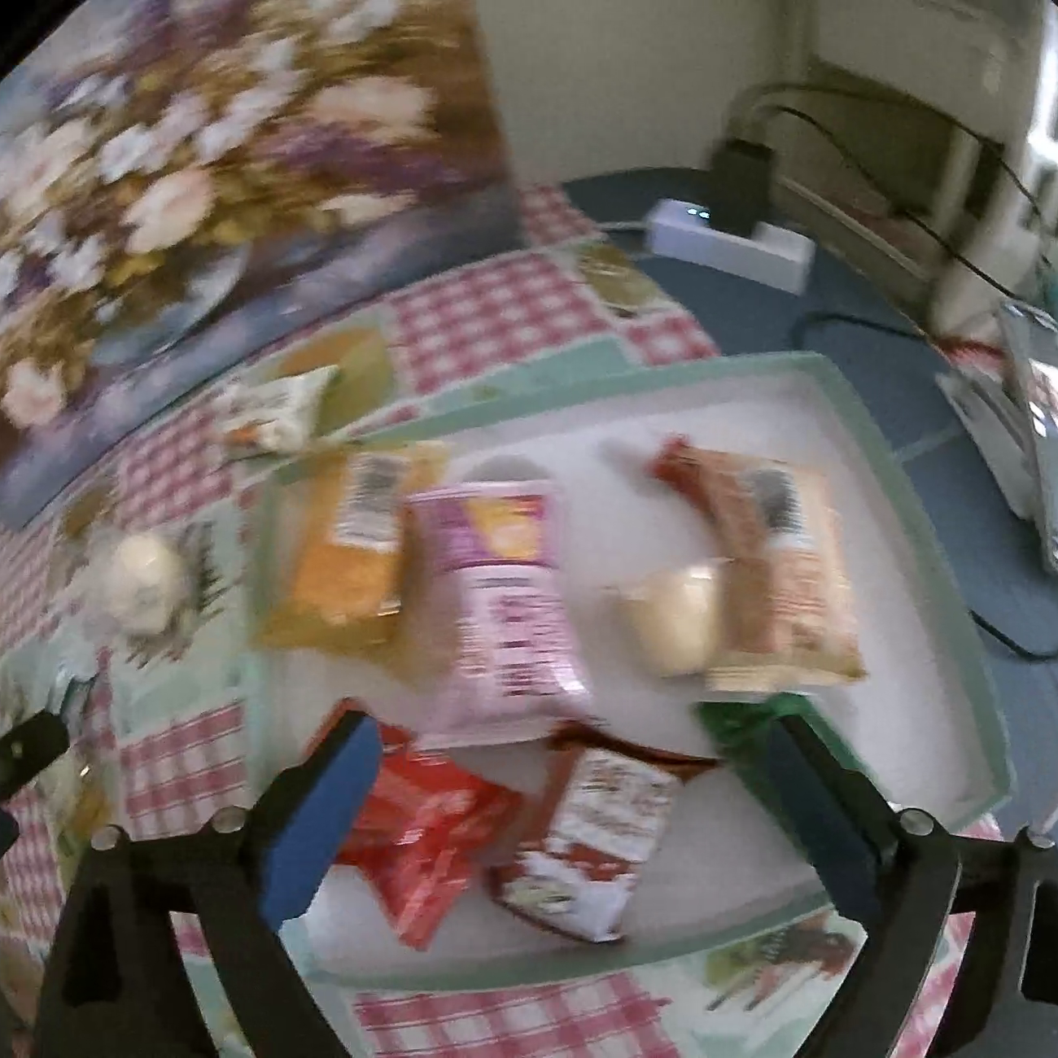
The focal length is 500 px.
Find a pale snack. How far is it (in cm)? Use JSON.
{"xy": [493, 640], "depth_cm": 16.1}
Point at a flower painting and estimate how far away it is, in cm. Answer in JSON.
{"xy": [235, 207], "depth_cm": 21.6}
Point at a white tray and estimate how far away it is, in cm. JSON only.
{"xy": [723, 876], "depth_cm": 15.5}
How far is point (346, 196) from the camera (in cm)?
24.7
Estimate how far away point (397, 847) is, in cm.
13.5
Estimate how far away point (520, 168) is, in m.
0.35
